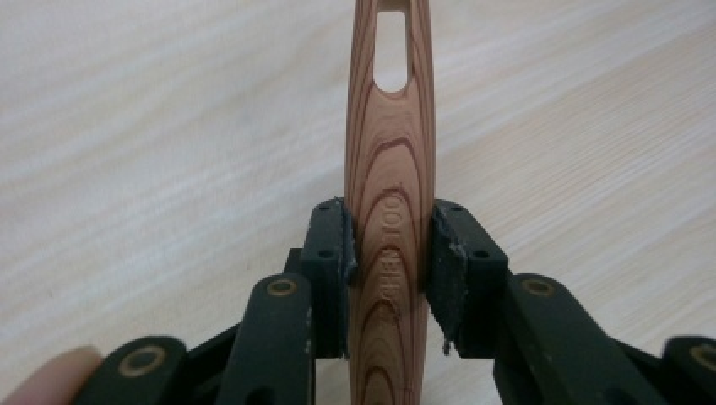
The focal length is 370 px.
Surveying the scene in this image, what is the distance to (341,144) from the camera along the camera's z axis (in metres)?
0.16

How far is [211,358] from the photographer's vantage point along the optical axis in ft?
0.22

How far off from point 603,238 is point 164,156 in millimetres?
200

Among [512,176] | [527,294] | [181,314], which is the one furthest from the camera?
[512,176]

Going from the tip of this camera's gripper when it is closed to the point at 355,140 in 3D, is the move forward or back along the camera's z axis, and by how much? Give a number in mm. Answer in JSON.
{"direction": "back", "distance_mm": 20}

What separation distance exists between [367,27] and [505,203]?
11.1cm

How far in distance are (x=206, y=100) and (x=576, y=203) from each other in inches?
6.87

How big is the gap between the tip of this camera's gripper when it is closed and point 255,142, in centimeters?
7.8

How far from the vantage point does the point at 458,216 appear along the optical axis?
0.312ft

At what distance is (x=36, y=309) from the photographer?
0.14m

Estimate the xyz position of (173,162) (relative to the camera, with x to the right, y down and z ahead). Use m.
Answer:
(-0.078, -0.017, 0.154)

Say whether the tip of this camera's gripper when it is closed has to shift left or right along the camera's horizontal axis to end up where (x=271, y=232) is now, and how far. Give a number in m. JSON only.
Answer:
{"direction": "left", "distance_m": 0.046}

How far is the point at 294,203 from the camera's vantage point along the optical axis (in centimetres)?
15.7

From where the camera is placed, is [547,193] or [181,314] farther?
[547,193]

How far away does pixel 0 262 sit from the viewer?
0.14m

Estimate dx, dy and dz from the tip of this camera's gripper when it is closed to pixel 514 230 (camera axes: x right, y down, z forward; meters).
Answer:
(0.061, 0.005, 0.052)

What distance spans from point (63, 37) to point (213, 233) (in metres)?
0.11

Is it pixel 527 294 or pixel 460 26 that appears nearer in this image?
pixel 527 294

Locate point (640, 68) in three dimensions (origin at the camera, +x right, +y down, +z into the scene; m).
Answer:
(0.143, -0.068, 0.184)

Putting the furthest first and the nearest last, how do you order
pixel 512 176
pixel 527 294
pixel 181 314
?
1. pixel 512 176
2. pixel 181 314
3. pixel 527 294

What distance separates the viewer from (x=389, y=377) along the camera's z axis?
4.05 inches

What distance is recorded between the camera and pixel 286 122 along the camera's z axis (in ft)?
0.53

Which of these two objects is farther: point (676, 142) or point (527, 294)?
point (676, 142)

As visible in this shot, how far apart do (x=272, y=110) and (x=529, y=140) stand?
0.393 feet

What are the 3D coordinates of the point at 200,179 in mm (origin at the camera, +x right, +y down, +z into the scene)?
(-67, -10, 154)

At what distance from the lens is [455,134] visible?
169 millimetres

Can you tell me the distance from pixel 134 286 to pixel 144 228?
0.076 ft
